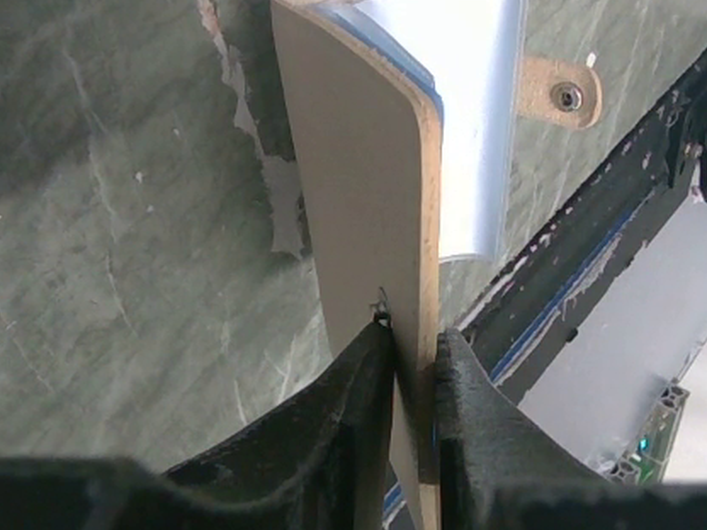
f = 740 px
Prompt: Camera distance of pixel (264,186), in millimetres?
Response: 205 millimetres.

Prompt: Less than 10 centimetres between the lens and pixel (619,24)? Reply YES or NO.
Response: NO

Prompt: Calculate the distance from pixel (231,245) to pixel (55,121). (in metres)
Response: 0.063 metres

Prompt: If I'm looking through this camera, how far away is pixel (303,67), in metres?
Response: Around 0.156 metres.

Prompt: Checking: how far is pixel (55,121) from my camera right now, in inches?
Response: Around 6.1 inches.

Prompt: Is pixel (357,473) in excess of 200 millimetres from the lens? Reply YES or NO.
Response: NO

